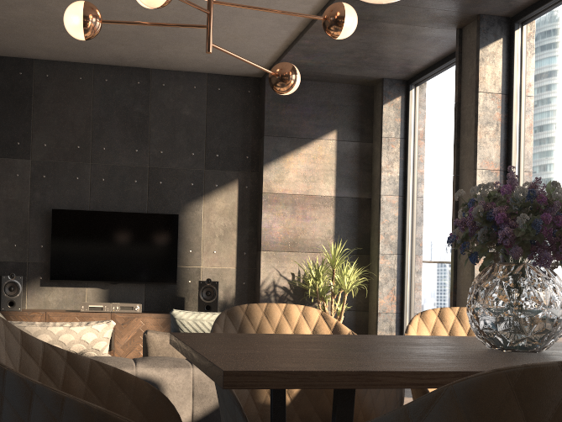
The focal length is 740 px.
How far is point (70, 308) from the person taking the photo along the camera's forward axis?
731 centimetres

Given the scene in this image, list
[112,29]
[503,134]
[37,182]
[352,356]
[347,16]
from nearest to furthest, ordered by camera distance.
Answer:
[352,356]
[347,16]
[503,134]
[112,29]
[37,182]

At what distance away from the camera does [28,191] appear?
288 inches

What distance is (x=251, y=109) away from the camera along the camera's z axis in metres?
7.97

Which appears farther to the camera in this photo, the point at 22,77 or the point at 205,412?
the point at 22,77

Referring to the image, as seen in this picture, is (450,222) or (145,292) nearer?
(450,222)

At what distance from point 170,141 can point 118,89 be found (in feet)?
2.44

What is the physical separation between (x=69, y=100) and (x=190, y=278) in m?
2.18

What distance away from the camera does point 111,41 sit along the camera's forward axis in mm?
6879

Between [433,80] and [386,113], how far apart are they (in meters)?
0.61

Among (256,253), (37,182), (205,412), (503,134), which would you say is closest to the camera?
(205,412)

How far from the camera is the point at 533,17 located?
5.80 m

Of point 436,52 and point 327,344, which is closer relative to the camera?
point 327,344

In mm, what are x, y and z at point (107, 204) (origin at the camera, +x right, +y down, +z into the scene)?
(-1771, -64, 7492)

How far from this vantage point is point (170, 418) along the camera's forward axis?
171 cm

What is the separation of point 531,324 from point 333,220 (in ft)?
20.8

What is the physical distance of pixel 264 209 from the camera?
7.71 metres

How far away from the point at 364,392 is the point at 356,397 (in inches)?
1.4

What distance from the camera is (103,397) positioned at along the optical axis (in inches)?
66.3

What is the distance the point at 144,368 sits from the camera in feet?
8.83

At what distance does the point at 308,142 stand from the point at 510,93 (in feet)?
8.06

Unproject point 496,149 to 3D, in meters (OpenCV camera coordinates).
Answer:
(1.67, -0.47, 5.91)

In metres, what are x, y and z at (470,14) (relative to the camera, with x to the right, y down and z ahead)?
(1.46, -1.51, 5.98)
